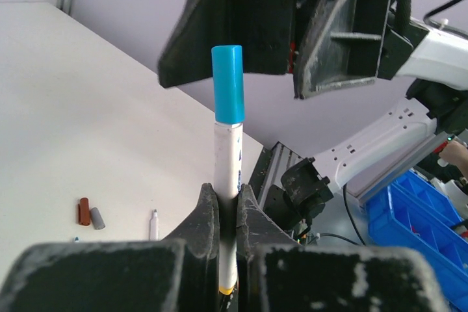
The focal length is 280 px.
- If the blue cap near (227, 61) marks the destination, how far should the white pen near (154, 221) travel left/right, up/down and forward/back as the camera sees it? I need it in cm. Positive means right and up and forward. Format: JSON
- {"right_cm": 11.9, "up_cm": 13.4, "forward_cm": -32.3}
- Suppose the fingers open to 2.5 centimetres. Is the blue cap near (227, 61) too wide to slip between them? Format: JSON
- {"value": false}
